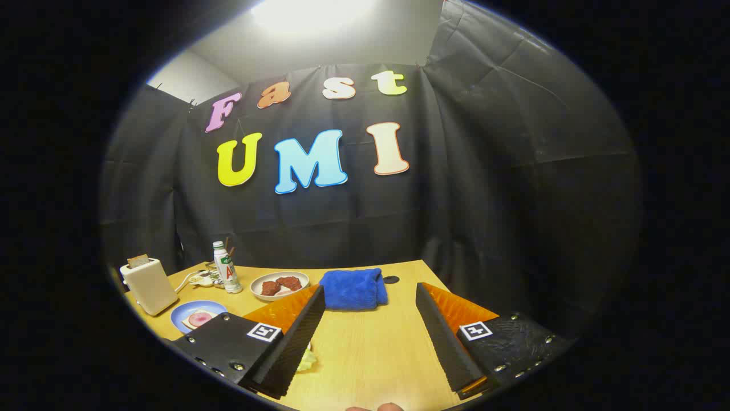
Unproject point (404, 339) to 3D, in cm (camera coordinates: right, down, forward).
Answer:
(6.3, 28.1, 25.0)

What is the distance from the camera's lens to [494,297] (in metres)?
0.503

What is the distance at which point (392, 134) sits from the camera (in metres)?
0.809

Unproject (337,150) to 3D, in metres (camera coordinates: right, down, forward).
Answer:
(-0.149, -0.302, 0.800)

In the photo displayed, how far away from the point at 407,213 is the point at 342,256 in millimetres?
364

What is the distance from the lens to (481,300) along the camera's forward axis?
0.557 metres

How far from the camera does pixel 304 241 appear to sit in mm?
781

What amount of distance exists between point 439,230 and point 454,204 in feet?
0.490

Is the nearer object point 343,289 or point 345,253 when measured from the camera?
point 343,289

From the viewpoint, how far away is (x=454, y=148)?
2.362 feet

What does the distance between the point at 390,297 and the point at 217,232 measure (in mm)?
944

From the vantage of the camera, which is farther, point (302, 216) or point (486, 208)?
point (302, 216)

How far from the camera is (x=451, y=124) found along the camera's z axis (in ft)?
2.356

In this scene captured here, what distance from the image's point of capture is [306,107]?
2.630 feet

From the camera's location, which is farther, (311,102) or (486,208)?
(311,102)

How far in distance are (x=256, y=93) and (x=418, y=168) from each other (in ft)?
3.876

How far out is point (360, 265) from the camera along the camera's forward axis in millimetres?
795
